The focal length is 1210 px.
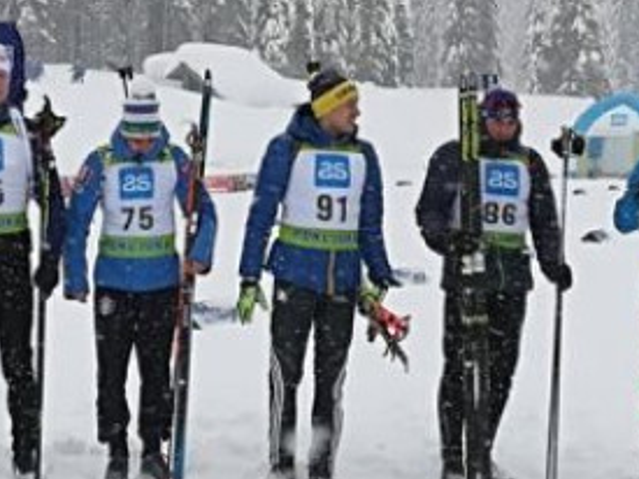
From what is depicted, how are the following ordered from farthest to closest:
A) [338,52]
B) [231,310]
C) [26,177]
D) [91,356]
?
1. [338,52]
2. [231,310]
3. [91,356]
4. [26,177]

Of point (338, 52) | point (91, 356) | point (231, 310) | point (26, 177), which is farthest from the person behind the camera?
point (338, 52)

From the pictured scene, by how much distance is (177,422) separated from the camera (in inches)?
277

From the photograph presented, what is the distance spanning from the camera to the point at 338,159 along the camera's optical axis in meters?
7.05

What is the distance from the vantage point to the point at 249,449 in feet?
25.7

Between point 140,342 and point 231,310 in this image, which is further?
point 231,310

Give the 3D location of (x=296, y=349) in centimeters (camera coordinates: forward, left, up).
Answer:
(710, 14, -64)

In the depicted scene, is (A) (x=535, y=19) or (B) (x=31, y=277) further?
(A) (x=535, y=19)

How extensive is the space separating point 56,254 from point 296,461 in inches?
74.7

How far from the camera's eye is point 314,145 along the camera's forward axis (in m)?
7.07

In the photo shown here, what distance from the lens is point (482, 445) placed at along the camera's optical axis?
23.0ft

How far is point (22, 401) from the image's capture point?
686cm

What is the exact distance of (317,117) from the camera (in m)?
7.01

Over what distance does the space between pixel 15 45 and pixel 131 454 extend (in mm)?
2591

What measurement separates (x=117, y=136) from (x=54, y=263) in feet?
2.81

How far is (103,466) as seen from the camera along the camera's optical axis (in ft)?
23.7

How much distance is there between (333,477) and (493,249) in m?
1.64

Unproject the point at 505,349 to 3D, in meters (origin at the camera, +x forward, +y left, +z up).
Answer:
(7.48, -1.11, -0.66)

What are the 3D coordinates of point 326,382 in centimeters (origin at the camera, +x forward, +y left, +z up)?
(712, -3, -82)

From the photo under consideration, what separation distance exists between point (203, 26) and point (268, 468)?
65351 mm

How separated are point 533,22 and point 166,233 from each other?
71606mm

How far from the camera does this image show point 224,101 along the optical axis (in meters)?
52.9

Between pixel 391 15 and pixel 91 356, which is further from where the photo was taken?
pixel 391 15
